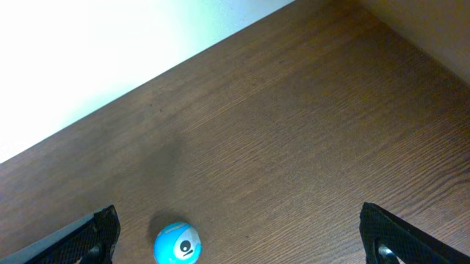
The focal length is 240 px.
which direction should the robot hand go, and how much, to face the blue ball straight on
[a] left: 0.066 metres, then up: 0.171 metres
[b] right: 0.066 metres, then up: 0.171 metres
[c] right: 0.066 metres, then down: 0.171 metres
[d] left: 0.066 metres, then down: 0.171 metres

d

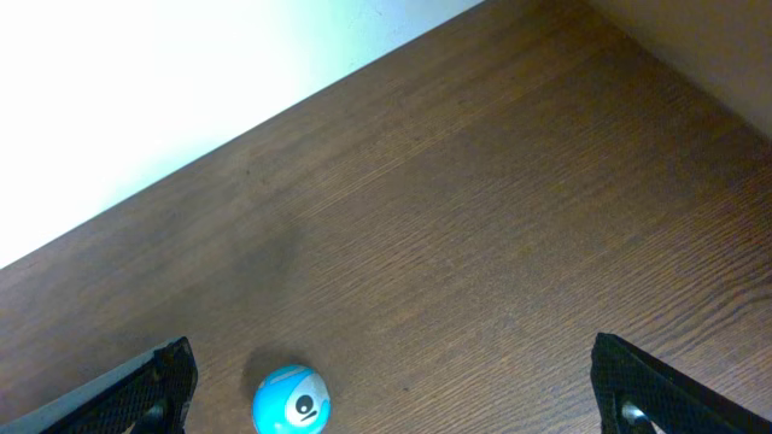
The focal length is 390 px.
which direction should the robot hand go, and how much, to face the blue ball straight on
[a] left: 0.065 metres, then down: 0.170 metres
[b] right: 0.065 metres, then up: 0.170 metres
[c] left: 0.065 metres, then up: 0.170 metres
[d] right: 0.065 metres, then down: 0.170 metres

a

